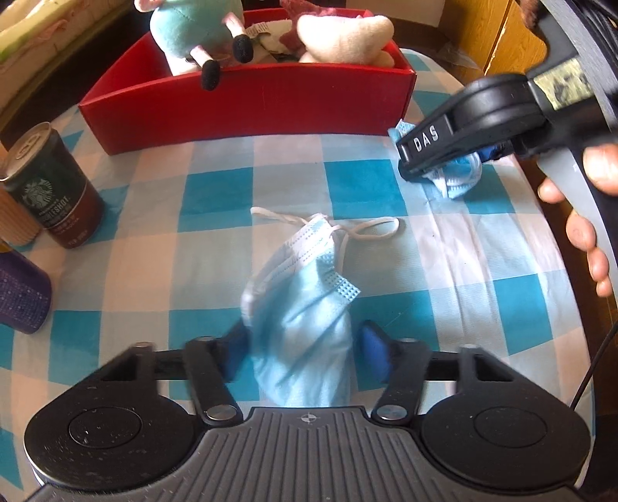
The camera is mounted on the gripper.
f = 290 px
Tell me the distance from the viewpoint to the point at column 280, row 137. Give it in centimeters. 22.9 cm
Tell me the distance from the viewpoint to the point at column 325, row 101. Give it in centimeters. 20.0 cm
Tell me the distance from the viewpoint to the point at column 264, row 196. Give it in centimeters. 20.2 cm
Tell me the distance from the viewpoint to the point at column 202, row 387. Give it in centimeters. 7.0 cm
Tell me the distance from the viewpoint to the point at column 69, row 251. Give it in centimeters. 17.8 cm
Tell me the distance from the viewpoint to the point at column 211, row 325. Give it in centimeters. 16.2 cm
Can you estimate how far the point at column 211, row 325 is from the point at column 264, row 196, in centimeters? 9.7 cm
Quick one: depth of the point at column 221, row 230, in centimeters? 18.9 cm
